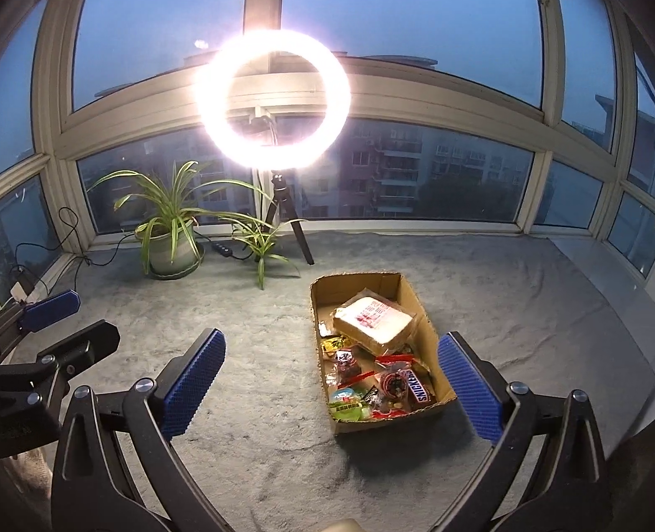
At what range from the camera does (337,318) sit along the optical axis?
0.399m

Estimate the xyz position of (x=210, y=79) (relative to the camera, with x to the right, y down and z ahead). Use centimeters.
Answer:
(-19.8, -31.2, 31.6)

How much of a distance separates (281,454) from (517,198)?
0.992 m

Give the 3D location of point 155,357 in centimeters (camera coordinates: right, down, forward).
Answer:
(-29.6, 16.1, 35.2)

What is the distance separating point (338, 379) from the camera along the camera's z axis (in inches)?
13.60

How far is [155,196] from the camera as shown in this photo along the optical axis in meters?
0.455

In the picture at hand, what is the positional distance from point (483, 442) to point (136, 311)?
0.667m

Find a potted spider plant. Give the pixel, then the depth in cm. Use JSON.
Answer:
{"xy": [172, 240], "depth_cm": 47.3}

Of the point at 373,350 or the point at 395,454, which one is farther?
the point at 373,350

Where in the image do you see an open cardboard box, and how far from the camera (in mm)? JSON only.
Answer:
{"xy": [411, 294], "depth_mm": 422}

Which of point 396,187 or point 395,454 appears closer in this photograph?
point 395,454

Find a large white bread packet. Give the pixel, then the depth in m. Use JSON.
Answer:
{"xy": [371, 319], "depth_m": 0.379}

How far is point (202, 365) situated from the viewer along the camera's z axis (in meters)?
0.087

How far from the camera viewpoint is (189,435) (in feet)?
0.845

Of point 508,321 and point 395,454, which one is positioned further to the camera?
point 508,321

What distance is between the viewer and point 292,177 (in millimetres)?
640

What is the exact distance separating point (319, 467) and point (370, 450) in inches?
2.65

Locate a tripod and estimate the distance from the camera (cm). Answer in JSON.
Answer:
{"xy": [279, 192], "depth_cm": 49.6}

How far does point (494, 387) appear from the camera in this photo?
0.067 metres

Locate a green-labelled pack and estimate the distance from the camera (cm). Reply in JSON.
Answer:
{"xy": [346, 405], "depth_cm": 29.1}

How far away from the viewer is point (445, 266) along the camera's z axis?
591 millimetres

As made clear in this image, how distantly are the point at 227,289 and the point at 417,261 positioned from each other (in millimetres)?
441
